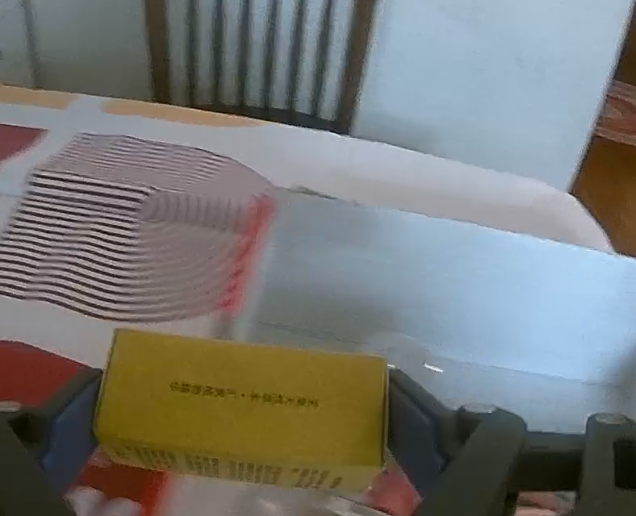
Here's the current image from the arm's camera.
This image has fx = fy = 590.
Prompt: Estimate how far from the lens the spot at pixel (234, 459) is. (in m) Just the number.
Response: 0.11

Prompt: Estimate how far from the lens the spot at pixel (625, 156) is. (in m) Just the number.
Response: 2.25

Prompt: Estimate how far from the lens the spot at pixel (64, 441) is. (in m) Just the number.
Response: 0.10

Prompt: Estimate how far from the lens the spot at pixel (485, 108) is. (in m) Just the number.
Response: 1.25

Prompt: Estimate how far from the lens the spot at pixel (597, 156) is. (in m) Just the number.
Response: 2.21

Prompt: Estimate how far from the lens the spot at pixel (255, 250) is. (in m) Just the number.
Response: 0.31

